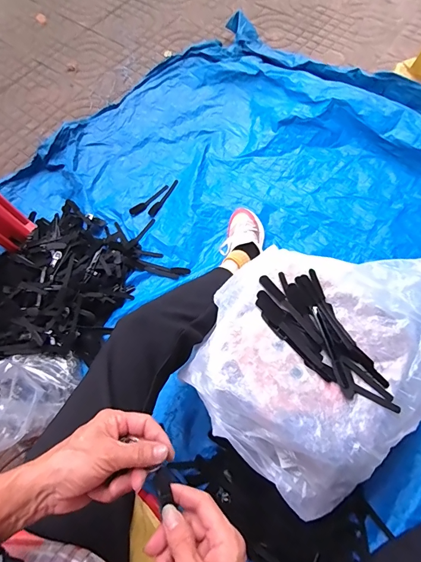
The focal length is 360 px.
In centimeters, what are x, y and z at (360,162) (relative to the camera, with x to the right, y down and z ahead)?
(44.7, -35.5, 106.4)

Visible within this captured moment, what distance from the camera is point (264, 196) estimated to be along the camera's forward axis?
1.021 metres

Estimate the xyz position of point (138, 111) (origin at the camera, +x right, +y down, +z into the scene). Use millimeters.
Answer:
(-248, -581, 1196)

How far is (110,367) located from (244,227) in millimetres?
497

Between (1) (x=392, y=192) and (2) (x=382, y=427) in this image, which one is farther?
(1) (x=392, y=192)

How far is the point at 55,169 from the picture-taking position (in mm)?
1088

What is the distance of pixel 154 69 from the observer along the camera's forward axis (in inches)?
50.57

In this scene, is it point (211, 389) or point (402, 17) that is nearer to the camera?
point (211, 389)

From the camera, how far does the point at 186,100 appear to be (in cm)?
120.9

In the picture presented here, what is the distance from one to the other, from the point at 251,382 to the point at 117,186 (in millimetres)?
754

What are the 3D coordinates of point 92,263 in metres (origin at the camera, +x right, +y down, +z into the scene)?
(-0.291, -0.045, 0.873)

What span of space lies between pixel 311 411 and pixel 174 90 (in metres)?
1.142

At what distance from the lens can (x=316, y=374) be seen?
56.9cm

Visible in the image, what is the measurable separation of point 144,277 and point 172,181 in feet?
1.053

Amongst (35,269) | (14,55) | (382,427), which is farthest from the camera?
(14,55)

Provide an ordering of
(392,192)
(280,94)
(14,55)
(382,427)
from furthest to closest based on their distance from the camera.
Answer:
(14,55) > (280,94) > (392,192) > (382,427)

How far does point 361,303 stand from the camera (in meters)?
0.604

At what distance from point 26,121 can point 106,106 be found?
29.0 cm

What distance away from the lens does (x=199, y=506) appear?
1.052 feet

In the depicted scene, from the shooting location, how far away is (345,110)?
3.436 feet

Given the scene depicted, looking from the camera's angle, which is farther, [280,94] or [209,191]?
[280,94]

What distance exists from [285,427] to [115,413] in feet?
0.917

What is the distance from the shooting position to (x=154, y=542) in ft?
1.029
